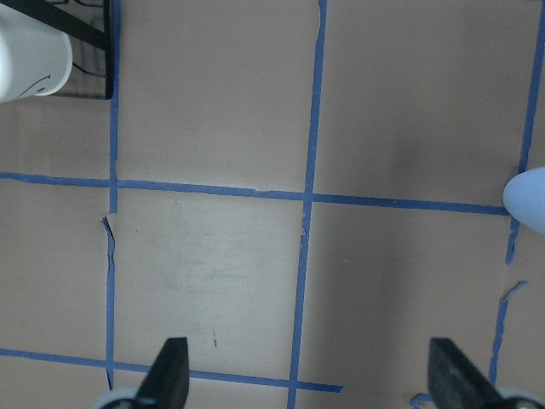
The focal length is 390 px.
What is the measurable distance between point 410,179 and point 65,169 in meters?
0.420

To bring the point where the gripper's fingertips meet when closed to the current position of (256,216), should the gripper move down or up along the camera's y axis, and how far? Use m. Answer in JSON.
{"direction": "up", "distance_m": 0.044}

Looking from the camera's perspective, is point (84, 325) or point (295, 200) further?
point (84, 325)

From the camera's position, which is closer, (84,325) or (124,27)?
(124,27)

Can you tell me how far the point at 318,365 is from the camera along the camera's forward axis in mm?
496

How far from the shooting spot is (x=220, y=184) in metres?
0.477

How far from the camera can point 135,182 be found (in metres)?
0.484

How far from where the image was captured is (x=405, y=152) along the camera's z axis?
456 millimetres

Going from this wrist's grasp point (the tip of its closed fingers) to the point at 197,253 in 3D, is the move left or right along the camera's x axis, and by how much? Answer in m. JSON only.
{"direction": "left", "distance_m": 0.109}

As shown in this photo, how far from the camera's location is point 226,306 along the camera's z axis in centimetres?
49.5

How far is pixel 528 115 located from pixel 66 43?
1.642ft

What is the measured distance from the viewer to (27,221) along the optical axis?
501mm

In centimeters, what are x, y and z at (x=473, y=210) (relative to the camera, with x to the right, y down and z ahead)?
(22.9, 0.7, 45.7)

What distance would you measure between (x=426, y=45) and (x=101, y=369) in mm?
567

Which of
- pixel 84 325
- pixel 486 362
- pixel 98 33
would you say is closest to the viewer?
pixel 98 33

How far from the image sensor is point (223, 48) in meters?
0.457

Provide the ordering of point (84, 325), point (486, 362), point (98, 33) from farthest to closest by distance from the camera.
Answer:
point (84, 325), point (486, 362), point (98, 33)

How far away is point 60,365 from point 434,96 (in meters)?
0.581

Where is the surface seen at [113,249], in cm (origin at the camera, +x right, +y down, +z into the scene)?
(-20.5, 5.7, 49.7)

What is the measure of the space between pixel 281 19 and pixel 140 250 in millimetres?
324

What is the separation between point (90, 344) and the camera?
51.6cm

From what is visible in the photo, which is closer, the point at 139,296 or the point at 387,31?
the point at 387,31

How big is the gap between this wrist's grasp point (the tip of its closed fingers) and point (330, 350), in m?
0.359

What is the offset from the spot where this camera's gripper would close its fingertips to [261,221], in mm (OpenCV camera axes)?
(-29, -37, 318)

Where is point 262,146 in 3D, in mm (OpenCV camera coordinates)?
(-16, -67, 468)

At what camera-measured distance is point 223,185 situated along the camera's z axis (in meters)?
0.477

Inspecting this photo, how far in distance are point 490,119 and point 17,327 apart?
0.646 metres
